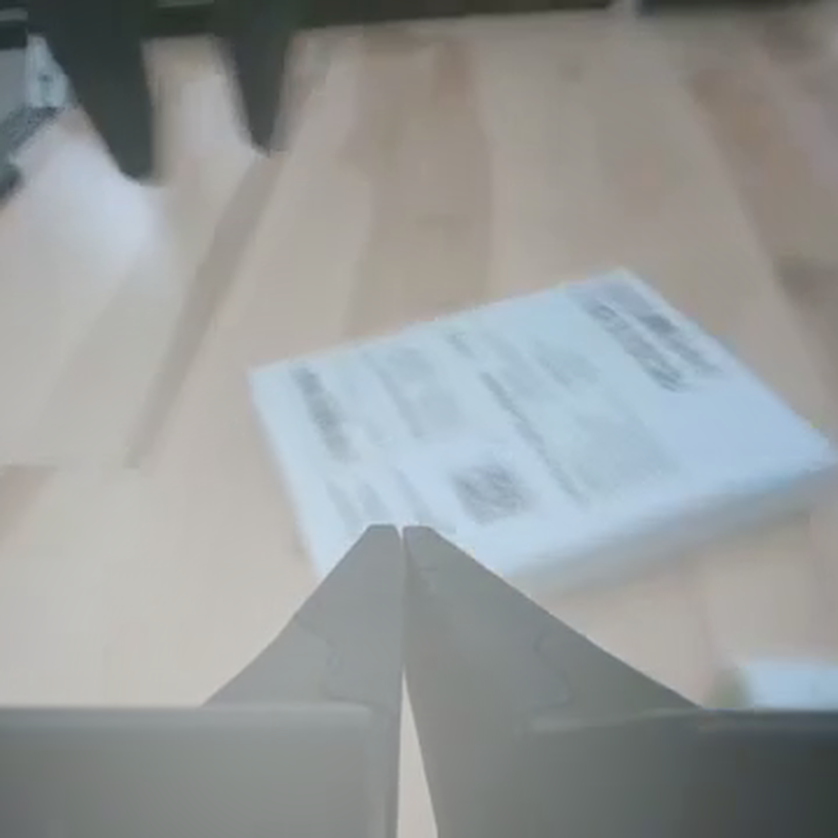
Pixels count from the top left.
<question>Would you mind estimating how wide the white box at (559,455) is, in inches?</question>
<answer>4.7 inches</answer>
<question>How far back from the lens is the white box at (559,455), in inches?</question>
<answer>7.0 inches</answer>
